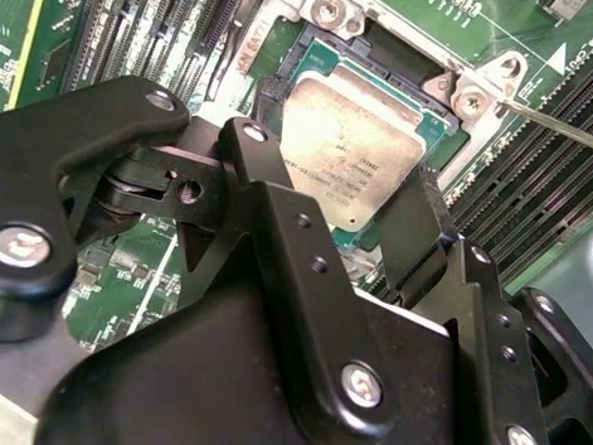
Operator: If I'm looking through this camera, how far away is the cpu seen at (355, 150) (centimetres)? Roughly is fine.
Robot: It's 14 centimetres away.
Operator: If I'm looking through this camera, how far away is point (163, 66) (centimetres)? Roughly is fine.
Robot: Approximately 14 centimetres.
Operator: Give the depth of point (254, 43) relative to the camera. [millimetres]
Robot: Estimated at 135 millimetres.
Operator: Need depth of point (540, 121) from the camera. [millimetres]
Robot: That's 135 millimetres.
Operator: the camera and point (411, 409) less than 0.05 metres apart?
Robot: nope
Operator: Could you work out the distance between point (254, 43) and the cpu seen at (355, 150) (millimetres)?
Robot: Somewhere around 40 millimetres.
